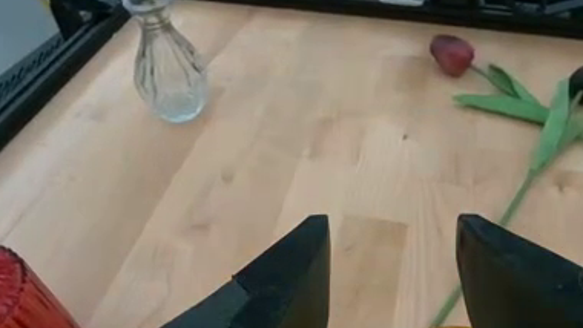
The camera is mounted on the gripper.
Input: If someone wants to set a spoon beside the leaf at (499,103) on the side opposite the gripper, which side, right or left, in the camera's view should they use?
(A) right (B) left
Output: (A)
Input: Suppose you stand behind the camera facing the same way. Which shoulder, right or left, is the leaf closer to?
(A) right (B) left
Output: (A)
